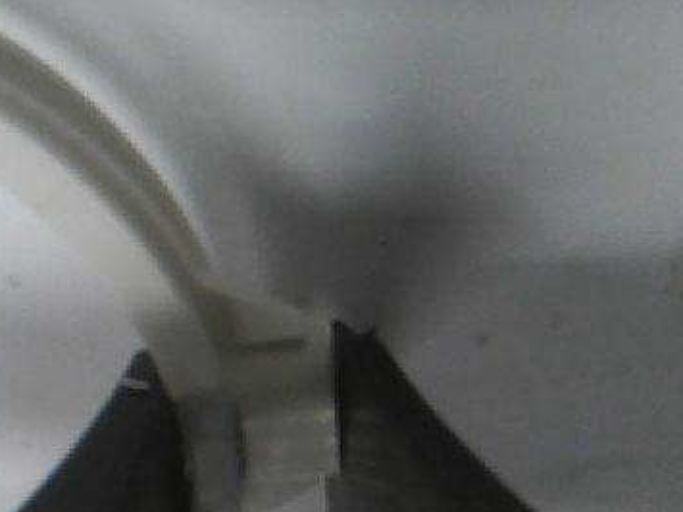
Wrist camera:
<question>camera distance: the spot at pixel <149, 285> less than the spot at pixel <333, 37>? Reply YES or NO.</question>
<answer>YES.</answer>
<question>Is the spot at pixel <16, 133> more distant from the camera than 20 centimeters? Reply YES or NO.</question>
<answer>NO.</answer>
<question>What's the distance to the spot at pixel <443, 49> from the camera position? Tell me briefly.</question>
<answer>Looks like 11.9 centimeters.</answer>
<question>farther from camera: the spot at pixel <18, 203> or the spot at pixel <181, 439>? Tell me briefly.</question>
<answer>The spot at pixel <18, 203> is further away.</answer>
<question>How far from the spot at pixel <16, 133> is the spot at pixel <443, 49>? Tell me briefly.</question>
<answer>approx 5.6 centimeters</answer>
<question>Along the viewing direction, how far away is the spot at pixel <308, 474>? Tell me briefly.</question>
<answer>Depth: 11.0 centimeters.</answer>
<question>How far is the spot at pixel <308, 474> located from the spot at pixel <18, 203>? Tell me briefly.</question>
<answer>Straight line: 5.3 centimeters.</answer>
